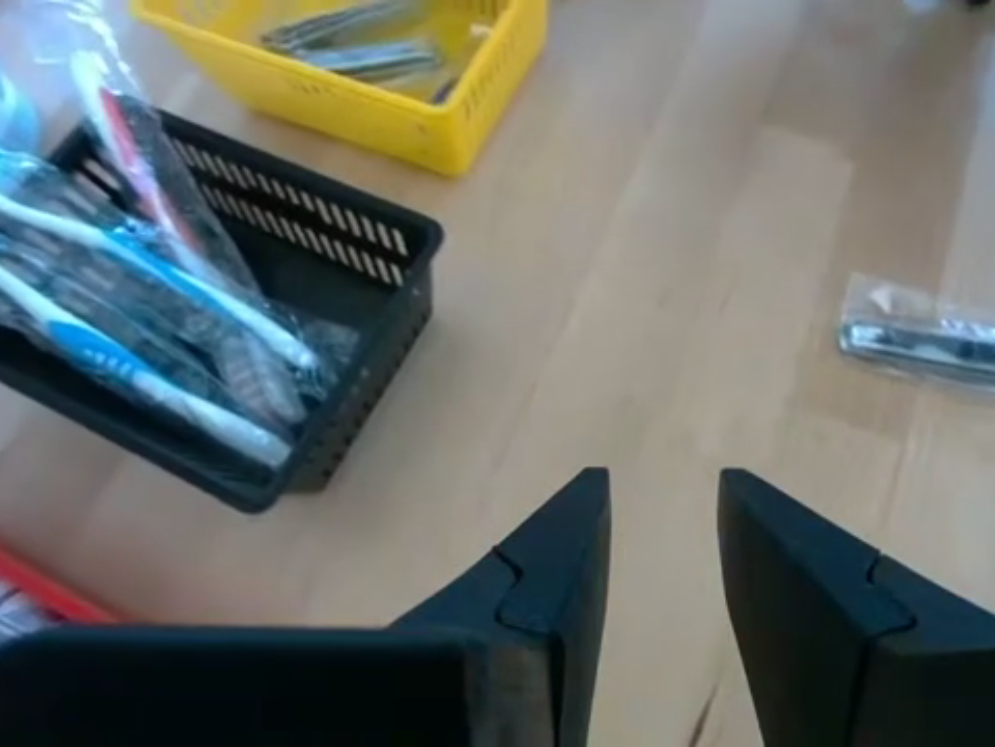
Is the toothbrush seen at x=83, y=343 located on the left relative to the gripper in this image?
Yes.
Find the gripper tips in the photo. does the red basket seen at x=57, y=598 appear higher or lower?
Lower.
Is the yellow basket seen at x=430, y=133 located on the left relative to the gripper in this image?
Yes.
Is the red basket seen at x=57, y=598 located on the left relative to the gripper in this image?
Yes.
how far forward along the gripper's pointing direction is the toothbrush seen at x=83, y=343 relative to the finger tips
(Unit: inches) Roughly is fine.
5 inches.
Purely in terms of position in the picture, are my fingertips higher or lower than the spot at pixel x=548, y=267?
Lower.
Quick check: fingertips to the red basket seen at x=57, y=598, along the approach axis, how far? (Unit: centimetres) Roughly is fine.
8 centimetres.
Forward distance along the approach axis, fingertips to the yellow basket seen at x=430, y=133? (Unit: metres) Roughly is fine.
0.19 metres.
